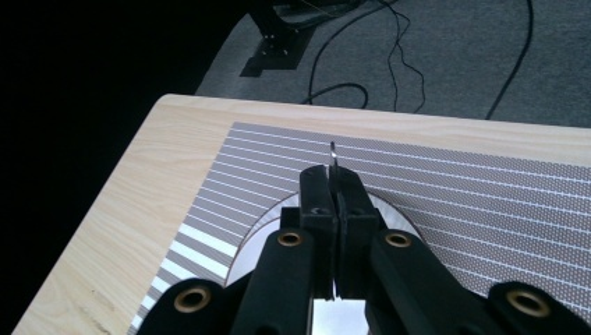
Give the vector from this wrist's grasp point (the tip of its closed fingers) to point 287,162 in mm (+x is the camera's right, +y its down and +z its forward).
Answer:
(-17, -12, 239)

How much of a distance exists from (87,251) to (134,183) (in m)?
0.117

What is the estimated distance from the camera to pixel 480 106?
101.6 cm

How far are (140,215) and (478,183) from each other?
41.3 centimetres

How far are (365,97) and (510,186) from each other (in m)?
1.044

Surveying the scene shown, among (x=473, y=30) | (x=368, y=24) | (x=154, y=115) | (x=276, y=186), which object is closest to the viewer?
(x=276, y=186)

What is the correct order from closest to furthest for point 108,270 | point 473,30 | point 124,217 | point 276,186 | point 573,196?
1. point 573,196
2. point 276,186
3. point 108,270
4. point 124,217
5. point 473,30

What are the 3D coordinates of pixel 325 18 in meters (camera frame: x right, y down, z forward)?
(0.158, -0.769, 1.566)

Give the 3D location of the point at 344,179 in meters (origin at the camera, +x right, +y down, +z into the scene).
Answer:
(0.016, 0.004, 0.097)

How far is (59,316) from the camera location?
40.4 centimetres

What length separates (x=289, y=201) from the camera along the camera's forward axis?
11.12 inches

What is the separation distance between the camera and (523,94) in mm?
972

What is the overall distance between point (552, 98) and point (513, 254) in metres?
0.992

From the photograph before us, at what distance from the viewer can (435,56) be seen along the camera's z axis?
1174 millimetres

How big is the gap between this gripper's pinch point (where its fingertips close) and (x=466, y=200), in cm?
19.5

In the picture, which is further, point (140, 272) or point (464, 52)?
point (464, 52)

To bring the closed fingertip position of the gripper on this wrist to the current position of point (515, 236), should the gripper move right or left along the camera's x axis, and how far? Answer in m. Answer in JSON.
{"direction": "right", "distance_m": 0.157}

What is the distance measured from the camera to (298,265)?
0.205ft

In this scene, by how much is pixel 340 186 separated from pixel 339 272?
25 mm

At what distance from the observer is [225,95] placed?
5.360 feet

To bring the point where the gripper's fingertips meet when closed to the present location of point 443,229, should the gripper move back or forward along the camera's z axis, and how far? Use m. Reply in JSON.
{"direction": "forward", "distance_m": 0.137}

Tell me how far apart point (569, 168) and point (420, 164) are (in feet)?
0.351

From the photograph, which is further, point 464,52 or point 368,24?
point 368,24

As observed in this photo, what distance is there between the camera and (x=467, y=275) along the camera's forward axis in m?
0.228

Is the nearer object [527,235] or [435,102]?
[527,235]

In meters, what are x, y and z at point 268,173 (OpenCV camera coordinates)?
(-0.031, 0.008, 0.357)

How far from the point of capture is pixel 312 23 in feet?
5.230
